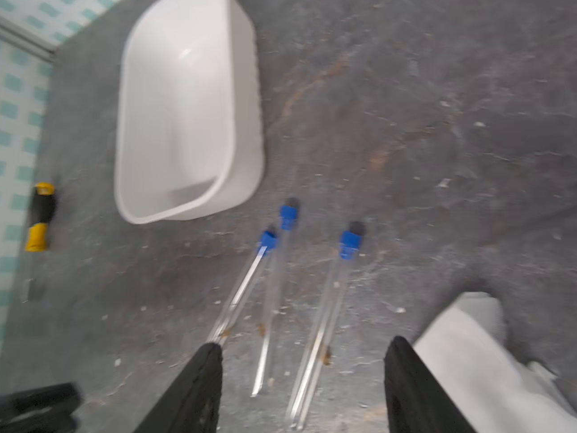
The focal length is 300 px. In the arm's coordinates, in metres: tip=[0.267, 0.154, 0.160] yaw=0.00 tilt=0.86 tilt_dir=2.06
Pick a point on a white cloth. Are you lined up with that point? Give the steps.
White cloth: pixel (507, 397)
Spot straight below the gripper: (399, 319)
Gap right in the picture ≈ 0.062 m
Gap up in the picture ≈ -0.040 m
Picture right, in the arm's axes = (cos(yaw), sin(yaw)) = (cos(0.00), sin(0.00)) = (1.000, 0.000)
Picture up, in the arm's axes = (-sin(yaw), cos(yaw)) = (0.000, 1.000)
Move = gap right × picture right + gap up × picture up = 0.062 × (1.000, 0.000) + (-0.040) × (0.000, 1.000) = (0.062, -0.040) m
Goal = tip + move = (0.267, 0.154) + (0.062, -0.040) = (0.329, 0.114) m
Length of the move = √(0.062² + (-0.040)²) = 0.074 m
Lined up (within 0.02 m)? 0.074 ≥ 0.02, so no
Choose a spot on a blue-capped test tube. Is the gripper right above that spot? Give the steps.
Blue-capped test tube: pixel (254, 268)
Spot straight below the gripper: (399, 319)
Gap right in the picture ≈ -0.137 m
Gap up in the picture ≈ 0.037 m
Picture right, in the arm's axes = (cos(yaw), sin(yaw)) = (cos(0.00), sin(0.00)) = (1.000, 0.000)
Picture up, in the arm's axes = (-sin(yaw), cos(yaw)) = (0.000, 1.000)
Move = gap right × picture right + gap up × picture up = -0.137 × (1.000, 0.000) + 0.037 × (0.000, 1.000) = (-0.137, 0.037) m
Goal = tip + move = (0.267, 0.154) + (-0.137, 0.037) = (0.130, 0.191) m
Length of the move = √((-0.137)² + 0.037²) = 0.142 m
Lined up (within 0.02 m)? 0.142 ≥ 0.02, so no
